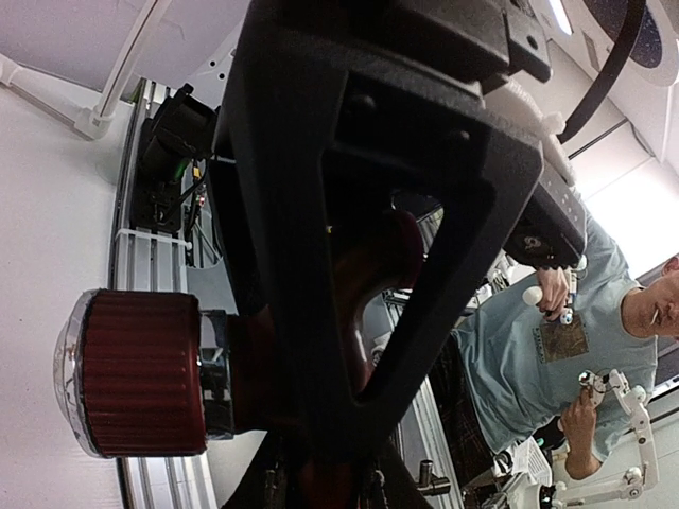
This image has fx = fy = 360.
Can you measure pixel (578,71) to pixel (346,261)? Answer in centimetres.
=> I get 540.3 centimetres.
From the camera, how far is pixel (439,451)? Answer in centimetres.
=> 60.1 centimetres from the camera.
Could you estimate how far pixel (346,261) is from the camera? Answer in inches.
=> The depth is 3.1 inches.
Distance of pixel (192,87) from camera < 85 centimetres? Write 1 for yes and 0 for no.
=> 1
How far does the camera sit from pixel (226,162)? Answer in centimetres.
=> About 10.8 centimetres from the camera.
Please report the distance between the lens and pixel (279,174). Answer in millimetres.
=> 51 millimetres from the camera.
